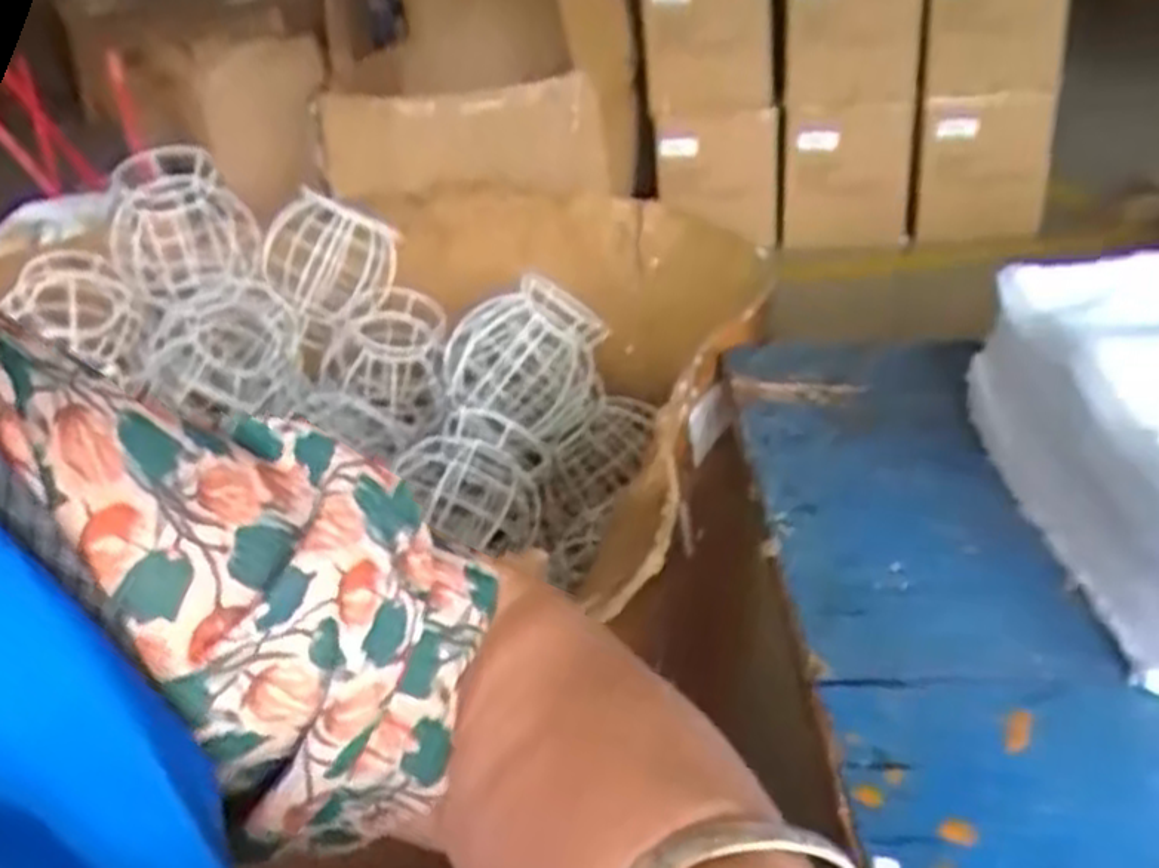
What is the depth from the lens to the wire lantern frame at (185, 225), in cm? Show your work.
Edge pixels: (182, 144), (182, 302)
Actual size across the line of sight ≈ 16.1 cm
Apparent size = 302 - 144 = 158 px
Focal length ≈ 1040 px
Distance from the camera = focal length * actual size / apparent size = 1040 * 16.1 / 158 = 106.0 cm
